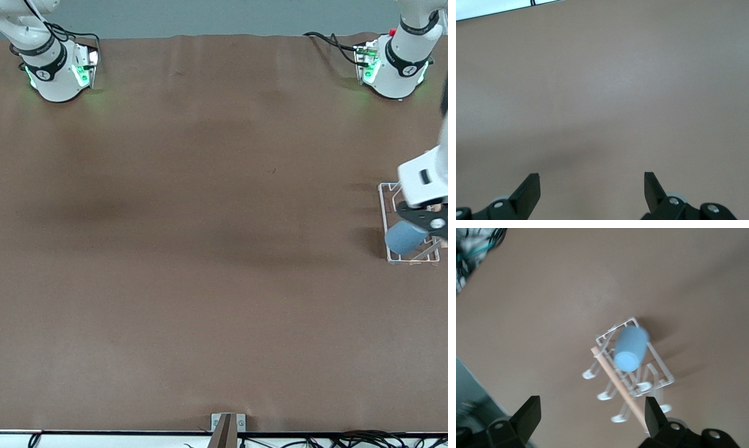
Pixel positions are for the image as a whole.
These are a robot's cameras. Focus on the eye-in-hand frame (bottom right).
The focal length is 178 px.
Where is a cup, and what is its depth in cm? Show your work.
Position in the image: (630, 347)
Edges: (615, 343), (645, 353)
Span in pixels = sqrt((645 - 615)**2 + (353 - 343)**2) = 32 px
Real span ~ 6.7 cm
Depth = focal length * real span / span in pixels = 178 * 6.7 / 32 = 37.3 cm
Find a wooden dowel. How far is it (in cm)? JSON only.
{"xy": [621, 388], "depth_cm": 37.9}
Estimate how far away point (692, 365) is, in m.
0.498
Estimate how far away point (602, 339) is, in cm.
54.4
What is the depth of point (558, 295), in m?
0.530
